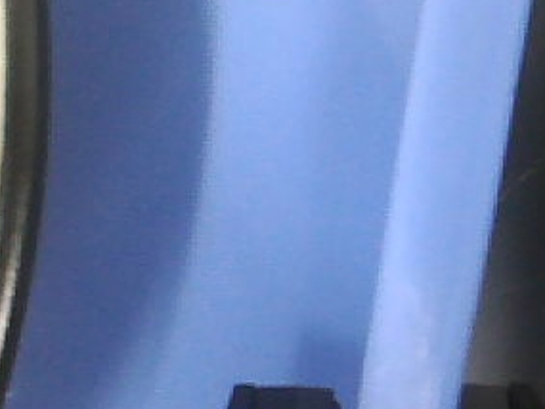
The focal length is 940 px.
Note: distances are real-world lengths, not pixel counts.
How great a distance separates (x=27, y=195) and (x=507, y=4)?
56 mm

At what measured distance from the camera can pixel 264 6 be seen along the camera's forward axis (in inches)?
8.32

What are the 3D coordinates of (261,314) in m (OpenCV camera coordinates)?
(-0.002, 0.024, 0.210)

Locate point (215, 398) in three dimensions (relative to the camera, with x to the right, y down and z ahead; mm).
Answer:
(-12, 42, 210)

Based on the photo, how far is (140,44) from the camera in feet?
0.674

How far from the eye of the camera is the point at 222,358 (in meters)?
0.212

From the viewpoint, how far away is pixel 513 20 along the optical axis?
0.099m

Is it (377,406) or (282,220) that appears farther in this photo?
(282,220)

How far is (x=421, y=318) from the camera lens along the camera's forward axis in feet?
0.316

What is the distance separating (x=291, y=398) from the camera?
10.5cm

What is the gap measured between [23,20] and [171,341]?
11.3 centimetres

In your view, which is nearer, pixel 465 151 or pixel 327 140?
pixel 465 151

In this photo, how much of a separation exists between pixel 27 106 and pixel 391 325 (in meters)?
0.048

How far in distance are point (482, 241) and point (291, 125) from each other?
0.117 m

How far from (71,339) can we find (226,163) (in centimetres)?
5.1

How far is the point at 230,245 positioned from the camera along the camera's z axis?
0.215m

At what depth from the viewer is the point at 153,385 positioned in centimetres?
21.5

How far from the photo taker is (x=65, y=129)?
21.1cm

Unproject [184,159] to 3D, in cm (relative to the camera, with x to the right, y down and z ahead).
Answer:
(-1.9, -1.0, 21.5)

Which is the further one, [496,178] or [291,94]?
[291,94]

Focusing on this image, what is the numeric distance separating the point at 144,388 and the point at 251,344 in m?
0.026
